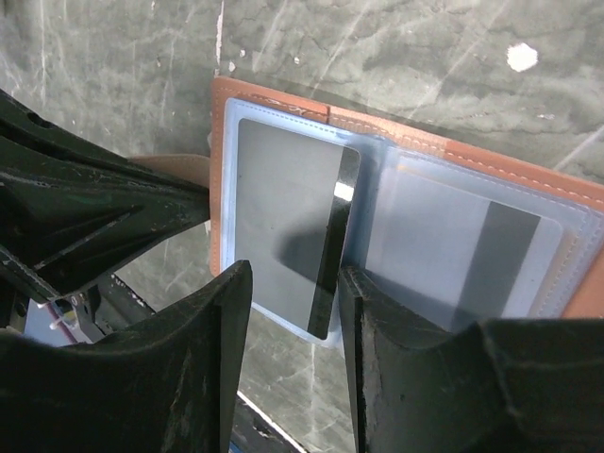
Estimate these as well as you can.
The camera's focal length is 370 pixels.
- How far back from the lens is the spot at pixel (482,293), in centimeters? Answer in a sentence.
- The spot at pixel (482,293) is at a depth of 11.3 cm.
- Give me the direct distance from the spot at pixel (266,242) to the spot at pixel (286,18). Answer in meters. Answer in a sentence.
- The straight-line distance between the spot at pixel (266,242) and the spot at pixel (286,18) is 0.088 m.
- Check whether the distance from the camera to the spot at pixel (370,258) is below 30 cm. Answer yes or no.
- Yes.
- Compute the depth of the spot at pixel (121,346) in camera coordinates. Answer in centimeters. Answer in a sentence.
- In camera coordinates, the spot at pixel (121,346) has a depth of 6.8 cm.
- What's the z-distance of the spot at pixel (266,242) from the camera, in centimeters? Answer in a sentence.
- The estimated depth of the spot at pixel (266,242) from the camera is 16.2 cm.
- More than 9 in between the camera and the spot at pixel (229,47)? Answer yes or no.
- No.
